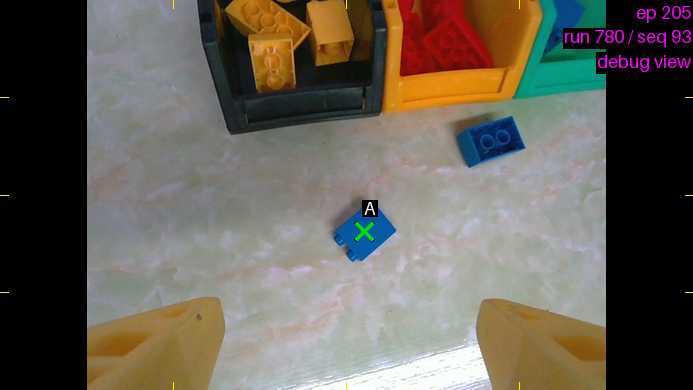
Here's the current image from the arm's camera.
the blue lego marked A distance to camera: 25 centimeters
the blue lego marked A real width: 4 centimeters
